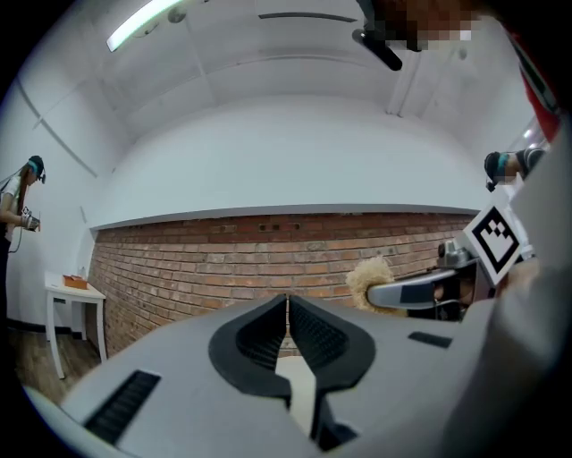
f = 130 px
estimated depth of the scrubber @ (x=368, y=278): 143 mm
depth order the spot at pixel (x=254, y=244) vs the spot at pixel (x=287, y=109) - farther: the spot at pixel (x=287, y=109)
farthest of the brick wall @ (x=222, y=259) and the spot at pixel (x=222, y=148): the spot at pixel (x=222, y=148)
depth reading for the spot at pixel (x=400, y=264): 634 mm
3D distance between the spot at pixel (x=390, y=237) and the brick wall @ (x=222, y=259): 984 mm
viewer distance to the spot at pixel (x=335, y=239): 713 mm
